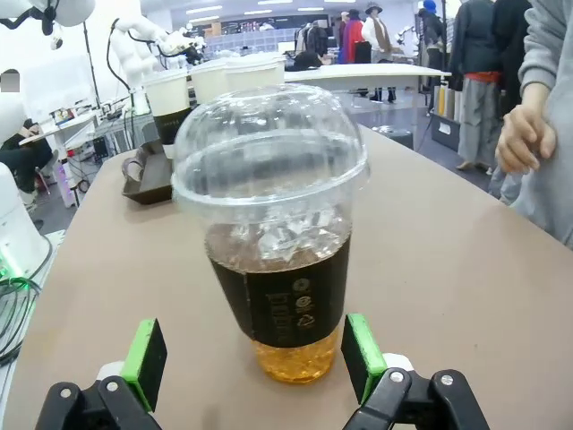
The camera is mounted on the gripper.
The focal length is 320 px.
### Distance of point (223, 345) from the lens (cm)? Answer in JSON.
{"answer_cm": 24}

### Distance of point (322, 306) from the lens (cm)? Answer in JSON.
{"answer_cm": 16}

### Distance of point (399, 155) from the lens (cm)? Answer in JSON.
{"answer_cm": 53}

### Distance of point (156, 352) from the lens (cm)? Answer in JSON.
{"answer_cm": 11}

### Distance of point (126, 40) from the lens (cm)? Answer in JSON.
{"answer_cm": 179}

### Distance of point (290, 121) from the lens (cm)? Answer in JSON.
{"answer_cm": 12}

